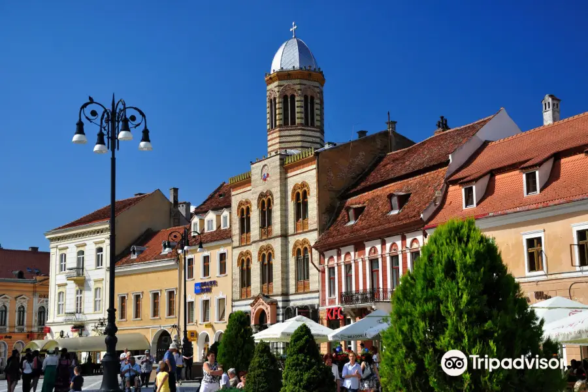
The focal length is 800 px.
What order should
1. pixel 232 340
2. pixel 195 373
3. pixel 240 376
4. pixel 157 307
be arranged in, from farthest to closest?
pixel 157 307
pixel 195 373
pixel 232 340
pixel 240 376

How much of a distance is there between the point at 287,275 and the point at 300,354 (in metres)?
28.0

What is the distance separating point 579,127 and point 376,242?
458 inches

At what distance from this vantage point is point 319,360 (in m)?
17.4

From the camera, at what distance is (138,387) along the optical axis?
25391mm

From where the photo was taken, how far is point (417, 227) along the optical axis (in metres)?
35.3

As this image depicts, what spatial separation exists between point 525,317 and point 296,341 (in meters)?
6.95

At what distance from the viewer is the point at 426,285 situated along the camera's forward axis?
38.7ft

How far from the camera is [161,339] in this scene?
186ft

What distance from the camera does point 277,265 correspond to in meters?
45.5

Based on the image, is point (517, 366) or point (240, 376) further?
point (240, 376)

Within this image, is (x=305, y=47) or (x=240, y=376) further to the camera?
(x=305, y=47)

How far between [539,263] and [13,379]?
1855cm

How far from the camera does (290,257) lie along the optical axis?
1788 inches

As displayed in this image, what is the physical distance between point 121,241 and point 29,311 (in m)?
20.9

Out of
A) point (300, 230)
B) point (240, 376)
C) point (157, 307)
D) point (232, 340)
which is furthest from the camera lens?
point (157, 307)

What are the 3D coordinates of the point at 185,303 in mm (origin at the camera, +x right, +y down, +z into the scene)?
(-5028, 4967, 37188)

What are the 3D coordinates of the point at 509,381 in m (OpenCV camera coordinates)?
(2.91, 2.52, 10.89)

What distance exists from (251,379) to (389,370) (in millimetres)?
7557

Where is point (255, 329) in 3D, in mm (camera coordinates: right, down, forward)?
(-2196, 7675, 46219)

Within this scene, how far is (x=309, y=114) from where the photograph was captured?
49.5 meters

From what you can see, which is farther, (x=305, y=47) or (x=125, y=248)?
(x=125, y=248)

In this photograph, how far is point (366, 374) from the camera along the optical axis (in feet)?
68.1
